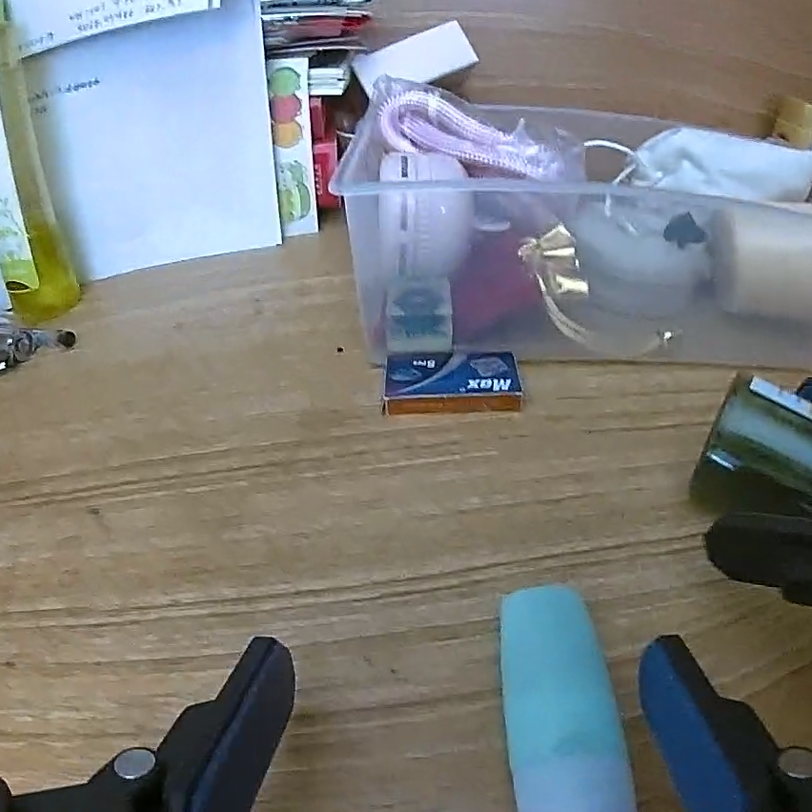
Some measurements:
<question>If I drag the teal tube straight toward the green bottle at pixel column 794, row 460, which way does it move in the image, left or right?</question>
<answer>right</answer>
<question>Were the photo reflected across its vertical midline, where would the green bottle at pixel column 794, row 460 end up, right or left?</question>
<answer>left</answer>
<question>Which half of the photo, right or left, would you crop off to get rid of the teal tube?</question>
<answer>right</answer>
